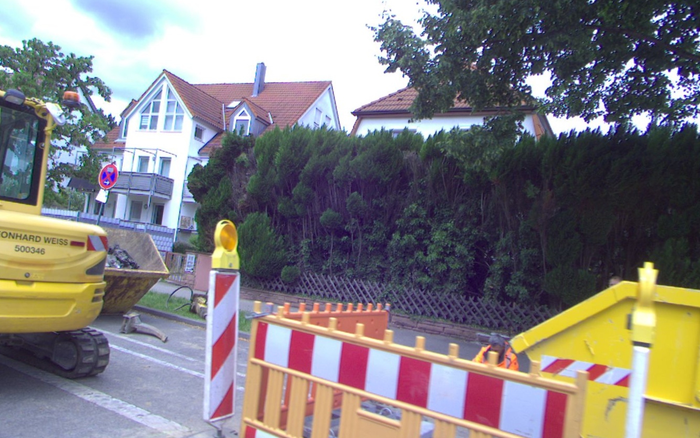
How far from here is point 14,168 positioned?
439 cm

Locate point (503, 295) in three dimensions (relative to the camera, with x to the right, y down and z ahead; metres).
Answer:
(3.46, 1.67, 11.69)

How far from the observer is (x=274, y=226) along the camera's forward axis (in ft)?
47.5

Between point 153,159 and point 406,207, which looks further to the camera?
point 153,159

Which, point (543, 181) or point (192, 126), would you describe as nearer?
point (543, 181)

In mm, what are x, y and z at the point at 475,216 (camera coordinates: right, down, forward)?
(2861, -41, 11963)

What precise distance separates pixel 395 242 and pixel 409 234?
0.68 metres

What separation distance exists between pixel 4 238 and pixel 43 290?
1.67 ft

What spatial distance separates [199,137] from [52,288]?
28.5m

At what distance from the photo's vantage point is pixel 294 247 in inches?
552

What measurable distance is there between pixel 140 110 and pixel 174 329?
89.2ft

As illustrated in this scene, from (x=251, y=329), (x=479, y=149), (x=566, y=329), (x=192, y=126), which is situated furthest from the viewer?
(x=192, y=126)

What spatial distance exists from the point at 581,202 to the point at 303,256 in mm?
7048

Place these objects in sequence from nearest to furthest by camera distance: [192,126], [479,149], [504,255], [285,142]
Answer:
[479,149] → [504,255] → [285,142] → [192,126]

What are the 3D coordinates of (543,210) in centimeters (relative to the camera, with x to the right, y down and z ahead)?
(381, -16, 1035)

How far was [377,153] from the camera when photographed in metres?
12.4

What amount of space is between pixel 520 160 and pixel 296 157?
17.9ft

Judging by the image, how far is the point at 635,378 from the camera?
4.11 meters

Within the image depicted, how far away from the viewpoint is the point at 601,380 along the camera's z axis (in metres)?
4.22

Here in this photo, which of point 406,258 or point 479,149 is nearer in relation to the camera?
point 479,149

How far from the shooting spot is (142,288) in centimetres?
904

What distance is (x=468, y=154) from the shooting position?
7862 millimetres

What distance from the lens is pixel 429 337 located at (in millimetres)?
11270
